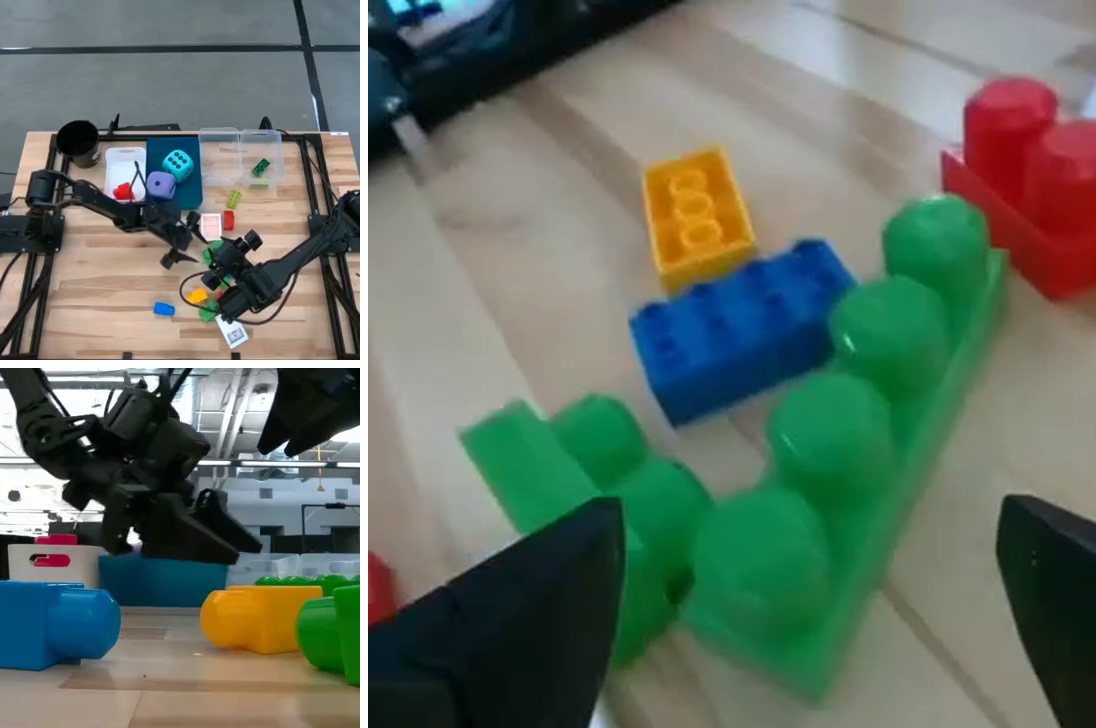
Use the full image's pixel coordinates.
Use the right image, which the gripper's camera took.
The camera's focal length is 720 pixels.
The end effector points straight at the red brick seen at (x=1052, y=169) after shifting 0.07 meters right and 0.05 meters up.
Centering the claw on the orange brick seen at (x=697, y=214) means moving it 0.03 meters left and 0.03 meters up.
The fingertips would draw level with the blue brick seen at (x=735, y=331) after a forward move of 0.09 meters.
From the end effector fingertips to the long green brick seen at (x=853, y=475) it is 0.04 meters.
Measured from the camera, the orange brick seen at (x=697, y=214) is 0.24 meters away.
